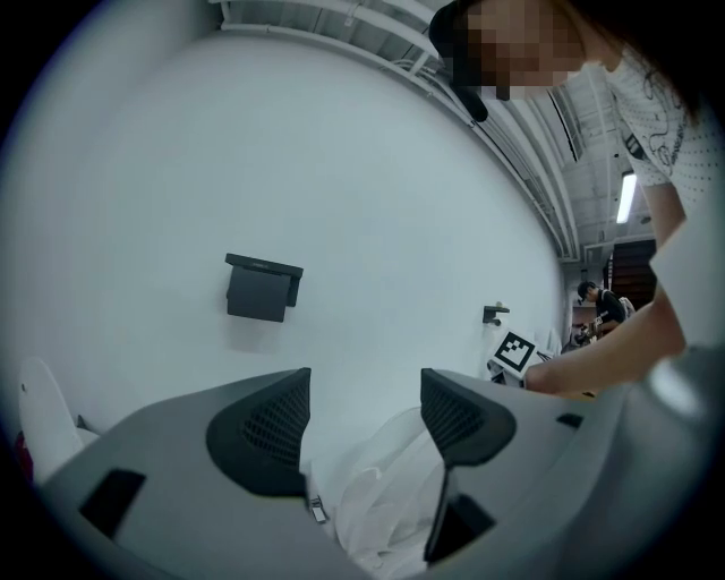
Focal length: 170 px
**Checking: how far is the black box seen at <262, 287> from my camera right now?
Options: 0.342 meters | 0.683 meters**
0.342 meters

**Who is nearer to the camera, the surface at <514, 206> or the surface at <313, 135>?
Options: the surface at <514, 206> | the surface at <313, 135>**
the surface at <313, 135>

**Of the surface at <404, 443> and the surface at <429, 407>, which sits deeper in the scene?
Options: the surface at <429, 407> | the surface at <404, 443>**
the surface at <404, 443>

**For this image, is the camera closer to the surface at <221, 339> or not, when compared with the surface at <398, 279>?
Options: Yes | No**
Yes

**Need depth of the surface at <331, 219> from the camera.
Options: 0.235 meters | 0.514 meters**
0.514 meters

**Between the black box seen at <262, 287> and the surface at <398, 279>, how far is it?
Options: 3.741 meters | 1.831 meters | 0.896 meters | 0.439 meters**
0.439 meters

